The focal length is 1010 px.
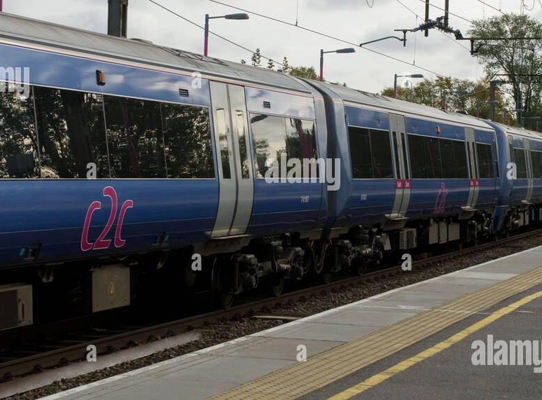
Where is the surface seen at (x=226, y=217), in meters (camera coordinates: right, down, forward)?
(-0.59, 0.23, 13.44)

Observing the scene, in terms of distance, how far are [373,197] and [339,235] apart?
1067mm

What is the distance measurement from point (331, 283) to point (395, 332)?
256 inches

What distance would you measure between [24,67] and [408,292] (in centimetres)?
729

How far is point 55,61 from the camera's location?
10.1 meters

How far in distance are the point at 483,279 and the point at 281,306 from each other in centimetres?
391

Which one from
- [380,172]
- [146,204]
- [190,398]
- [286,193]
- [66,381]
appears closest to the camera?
[190,398]

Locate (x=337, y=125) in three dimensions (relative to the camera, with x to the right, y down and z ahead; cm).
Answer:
(115, -129, 1731)

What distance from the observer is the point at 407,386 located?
329 inches

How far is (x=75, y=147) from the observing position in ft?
33.7

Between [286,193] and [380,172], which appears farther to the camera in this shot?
[380,172]

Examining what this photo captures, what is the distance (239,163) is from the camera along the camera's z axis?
13788mm

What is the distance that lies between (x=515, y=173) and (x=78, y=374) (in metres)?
22.8

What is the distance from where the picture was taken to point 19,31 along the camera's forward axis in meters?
9.86

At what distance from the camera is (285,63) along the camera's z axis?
60.4 m

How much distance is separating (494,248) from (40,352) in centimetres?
1844

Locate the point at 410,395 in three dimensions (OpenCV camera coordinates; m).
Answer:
(1.12, 1.56, 8.02)

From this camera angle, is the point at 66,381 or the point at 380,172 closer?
the point at 66,381

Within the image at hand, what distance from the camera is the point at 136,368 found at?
10.4m

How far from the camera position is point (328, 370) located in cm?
901

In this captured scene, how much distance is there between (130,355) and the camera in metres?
11.1

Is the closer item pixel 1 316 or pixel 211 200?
pixel 1 316

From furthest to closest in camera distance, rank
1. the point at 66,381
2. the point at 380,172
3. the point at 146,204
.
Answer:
the point at 380,172 → the point at 146,204 → the point at 66,381
